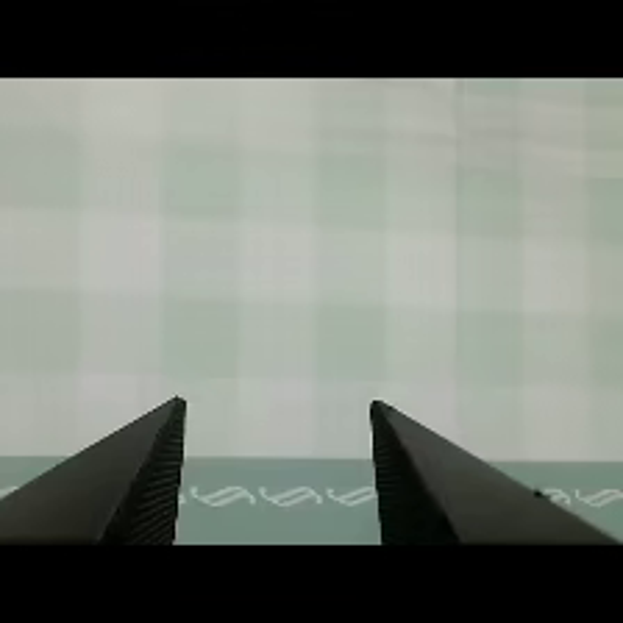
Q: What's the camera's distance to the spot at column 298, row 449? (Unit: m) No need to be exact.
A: 0.35 m
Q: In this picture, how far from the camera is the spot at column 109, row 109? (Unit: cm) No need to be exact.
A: 34 cm
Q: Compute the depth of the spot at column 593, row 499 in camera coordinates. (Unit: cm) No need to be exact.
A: 37 cm
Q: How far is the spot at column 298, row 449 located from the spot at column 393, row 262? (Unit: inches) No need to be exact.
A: 4 in
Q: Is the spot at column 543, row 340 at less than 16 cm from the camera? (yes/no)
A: no
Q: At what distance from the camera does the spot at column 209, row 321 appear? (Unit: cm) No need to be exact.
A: 34 cm
